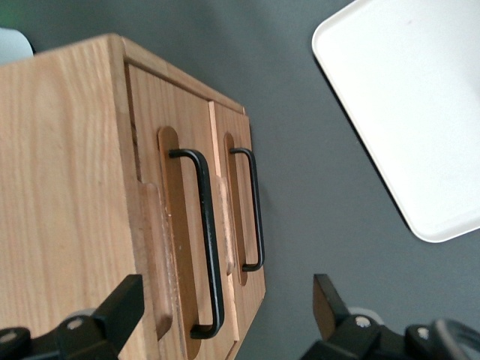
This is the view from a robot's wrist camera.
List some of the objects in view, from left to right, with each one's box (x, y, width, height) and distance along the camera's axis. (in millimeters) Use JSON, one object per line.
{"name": "wooden cabinet", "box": [0, 35, 265, 325], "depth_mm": 198}
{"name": "white tray", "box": [313, 0, 167, 242], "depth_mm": 432}

